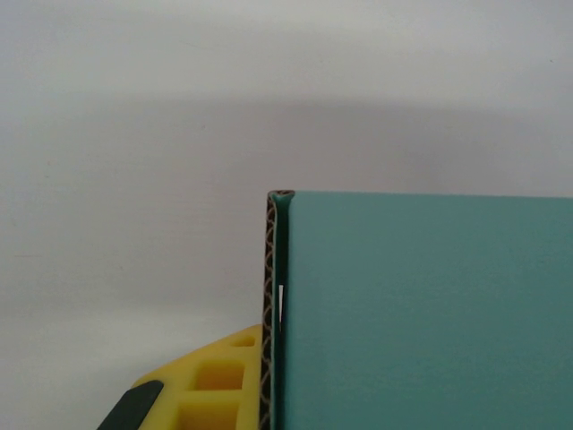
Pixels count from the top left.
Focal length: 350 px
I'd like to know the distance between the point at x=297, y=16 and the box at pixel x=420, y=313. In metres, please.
approx 0.269 metres
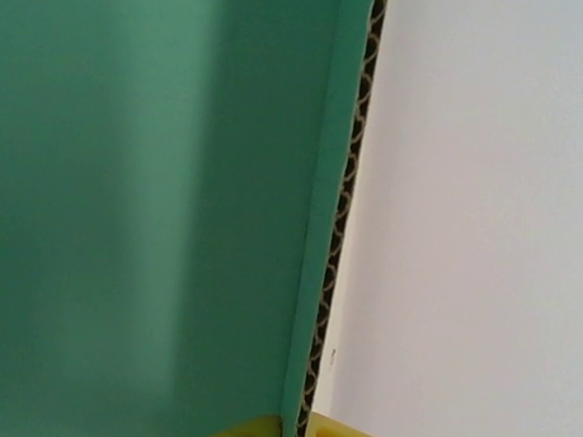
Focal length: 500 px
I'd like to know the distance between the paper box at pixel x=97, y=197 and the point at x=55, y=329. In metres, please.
approx 0.031 metres
